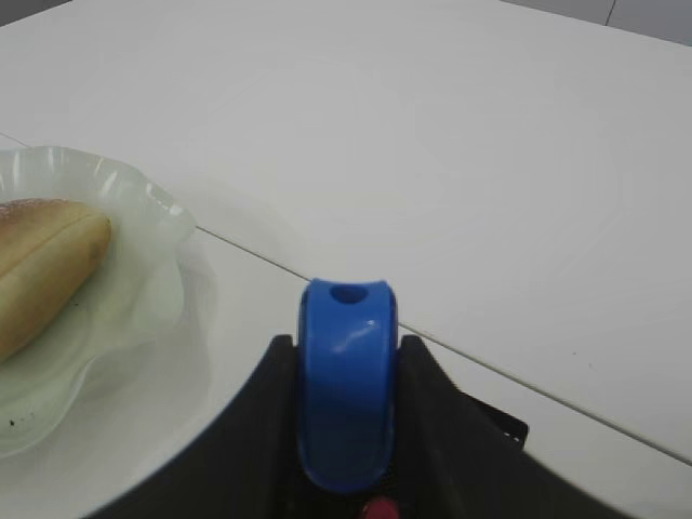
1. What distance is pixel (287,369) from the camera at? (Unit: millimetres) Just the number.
99
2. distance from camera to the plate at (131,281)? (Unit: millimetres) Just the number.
316
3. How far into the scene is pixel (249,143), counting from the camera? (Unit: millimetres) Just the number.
462
